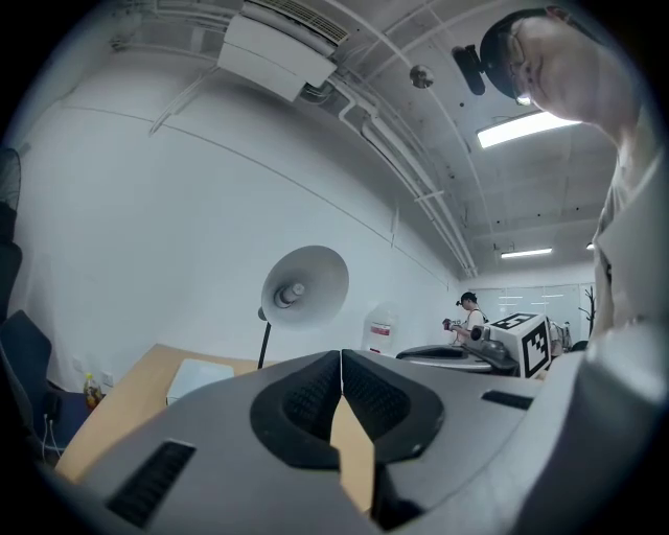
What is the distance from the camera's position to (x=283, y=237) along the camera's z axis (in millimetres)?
1118

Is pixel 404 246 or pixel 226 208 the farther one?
pixel 404 246

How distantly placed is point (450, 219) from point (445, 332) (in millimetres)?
2632

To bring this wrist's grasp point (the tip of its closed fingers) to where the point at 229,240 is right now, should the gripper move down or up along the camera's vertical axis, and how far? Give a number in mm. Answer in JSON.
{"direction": "up", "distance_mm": 235}

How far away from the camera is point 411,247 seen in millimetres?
2254

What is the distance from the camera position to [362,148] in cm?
175.5

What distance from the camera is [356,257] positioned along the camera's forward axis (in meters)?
1.542

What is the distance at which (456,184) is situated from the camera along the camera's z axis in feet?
8.003

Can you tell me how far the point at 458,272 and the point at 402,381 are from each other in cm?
536.3

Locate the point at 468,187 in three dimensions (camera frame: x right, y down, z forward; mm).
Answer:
(2585, -1608, 2359)

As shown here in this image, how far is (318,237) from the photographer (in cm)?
129.6

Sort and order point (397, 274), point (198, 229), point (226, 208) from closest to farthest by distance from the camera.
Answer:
point (198, 229), point (226, 208), point (397, 274)

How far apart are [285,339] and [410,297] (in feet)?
5.809

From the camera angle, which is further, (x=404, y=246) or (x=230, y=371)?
(x=404, y=246)

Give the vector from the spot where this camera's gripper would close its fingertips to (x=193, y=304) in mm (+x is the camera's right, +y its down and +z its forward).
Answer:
(-857, 157, 625)

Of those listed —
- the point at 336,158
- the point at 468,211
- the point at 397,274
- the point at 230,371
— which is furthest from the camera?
the point at 468,211

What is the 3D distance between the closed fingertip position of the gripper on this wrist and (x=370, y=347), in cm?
154.1

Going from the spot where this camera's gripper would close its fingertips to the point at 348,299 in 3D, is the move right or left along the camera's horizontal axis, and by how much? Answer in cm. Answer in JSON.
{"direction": "right", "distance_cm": 9.8}

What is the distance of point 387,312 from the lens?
4.749 ft

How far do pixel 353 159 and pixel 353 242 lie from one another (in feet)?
3.510

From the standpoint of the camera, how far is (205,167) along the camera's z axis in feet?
2.554

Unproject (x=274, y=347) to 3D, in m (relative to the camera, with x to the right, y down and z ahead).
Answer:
(-0.445, 0.557, 1.009)

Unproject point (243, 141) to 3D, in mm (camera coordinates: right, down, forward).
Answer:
(-742, -1010, 933)

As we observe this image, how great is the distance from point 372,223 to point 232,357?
1790 millimetres

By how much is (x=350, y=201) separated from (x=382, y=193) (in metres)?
0.644

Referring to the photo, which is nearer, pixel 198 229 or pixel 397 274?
pixel 198 229

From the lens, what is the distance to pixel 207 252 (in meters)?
0.805
